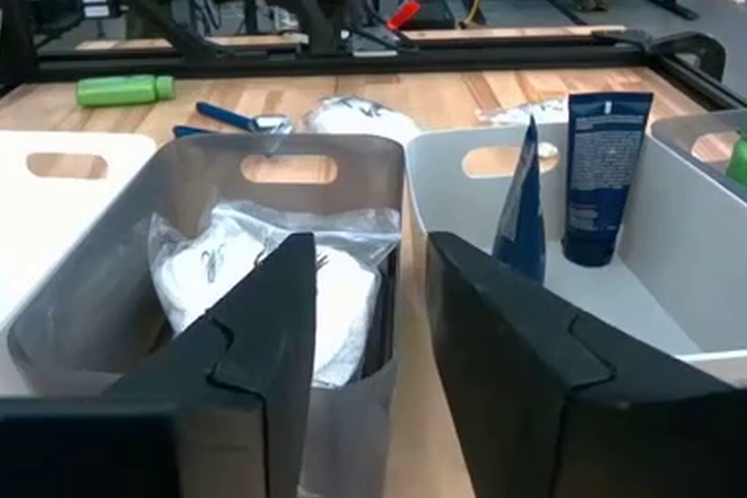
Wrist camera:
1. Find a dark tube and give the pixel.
(600, 175)
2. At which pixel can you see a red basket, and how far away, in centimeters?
I don't see any red basket in this image.
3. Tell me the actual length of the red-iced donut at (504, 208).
I can't spot any red-iced donut.
